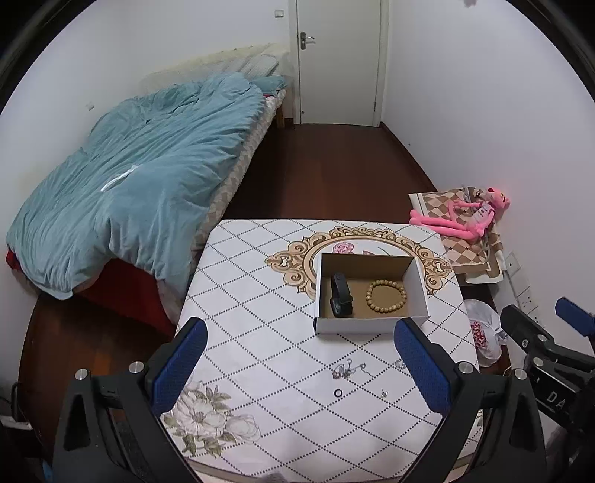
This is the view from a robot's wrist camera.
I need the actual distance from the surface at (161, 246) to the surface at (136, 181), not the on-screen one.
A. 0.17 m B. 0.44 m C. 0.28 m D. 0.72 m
A
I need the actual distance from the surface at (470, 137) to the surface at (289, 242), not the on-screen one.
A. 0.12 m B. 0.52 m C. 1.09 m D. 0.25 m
C
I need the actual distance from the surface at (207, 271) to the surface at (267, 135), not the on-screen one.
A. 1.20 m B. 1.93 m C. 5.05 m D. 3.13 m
B
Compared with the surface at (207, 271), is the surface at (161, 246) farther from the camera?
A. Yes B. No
B
